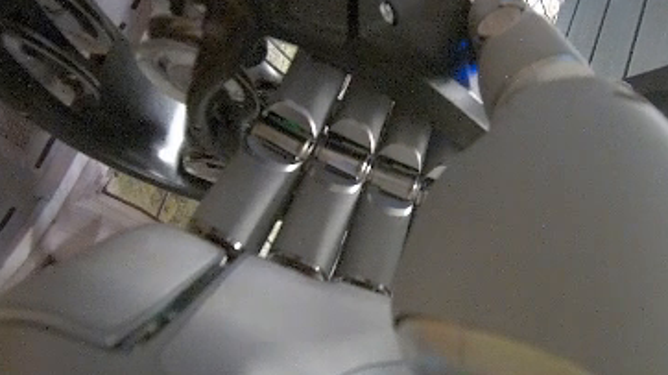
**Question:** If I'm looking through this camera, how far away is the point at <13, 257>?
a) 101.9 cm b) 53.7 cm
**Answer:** b

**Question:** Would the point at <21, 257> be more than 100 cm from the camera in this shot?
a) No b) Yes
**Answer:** a

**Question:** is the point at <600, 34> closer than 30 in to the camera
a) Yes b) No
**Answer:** b

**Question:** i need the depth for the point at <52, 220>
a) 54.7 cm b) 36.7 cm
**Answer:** a

